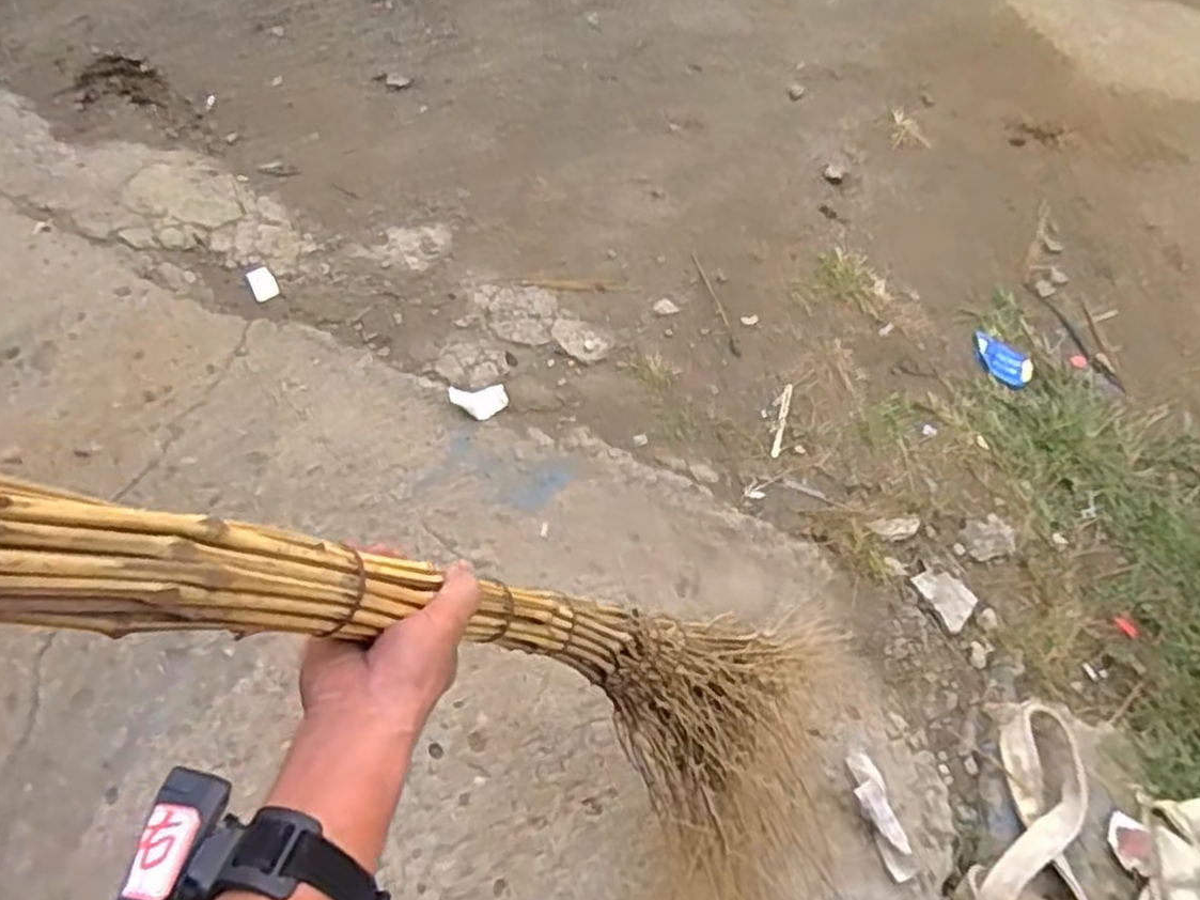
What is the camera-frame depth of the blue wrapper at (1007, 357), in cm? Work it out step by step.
Edge pixels: (973, 343), (1033, 377)
Real span across the line of sight ≈ 13.5 cm
Apparent span = √((1033 − 973)² + (377 − 343)²) = 69 px
Focal length ≈ 860 px
Depth = focal length × real span ÷ apparent span = 860 × 13.5 ÷ 69 = 168.3 cm
